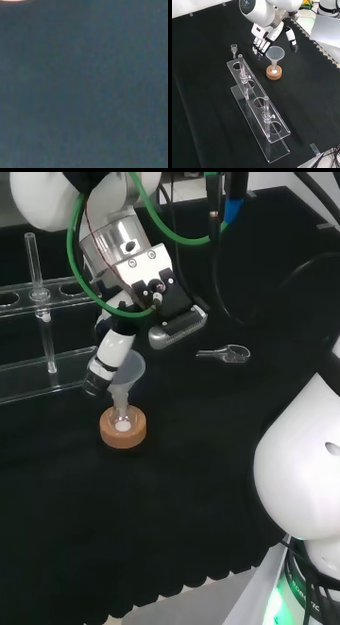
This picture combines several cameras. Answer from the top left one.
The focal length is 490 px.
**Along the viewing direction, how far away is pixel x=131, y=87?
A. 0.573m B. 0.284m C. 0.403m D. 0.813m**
B

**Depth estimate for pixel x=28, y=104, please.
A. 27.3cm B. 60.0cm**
A

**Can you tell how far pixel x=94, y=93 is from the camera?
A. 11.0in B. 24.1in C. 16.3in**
A

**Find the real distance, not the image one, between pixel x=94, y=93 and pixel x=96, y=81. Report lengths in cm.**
0.7cm

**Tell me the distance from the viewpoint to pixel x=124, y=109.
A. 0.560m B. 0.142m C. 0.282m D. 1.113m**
C

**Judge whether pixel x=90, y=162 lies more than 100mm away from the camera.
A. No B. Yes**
B

